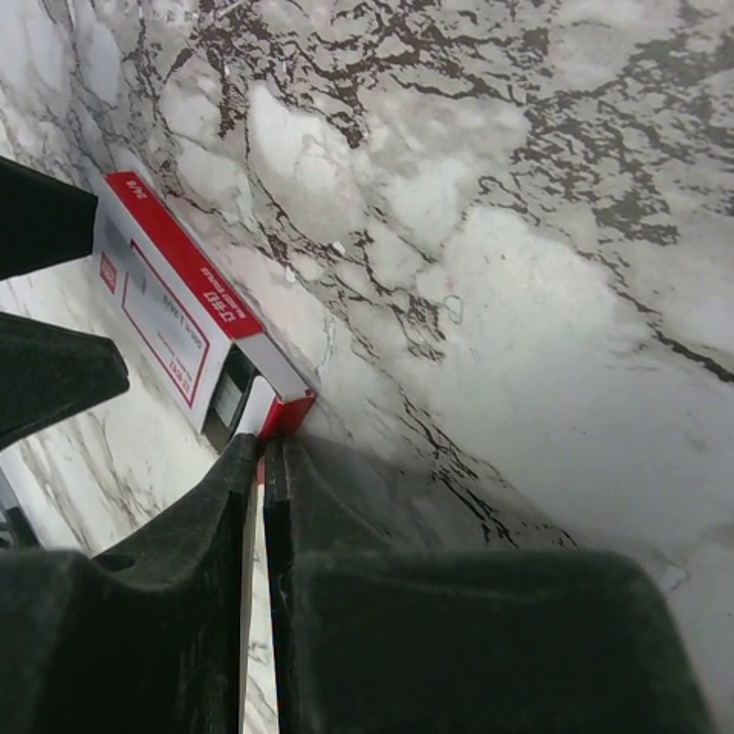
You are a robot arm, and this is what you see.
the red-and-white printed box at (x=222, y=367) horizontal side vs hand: Left
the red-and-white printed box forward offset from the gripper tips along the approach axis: 0.015 meters
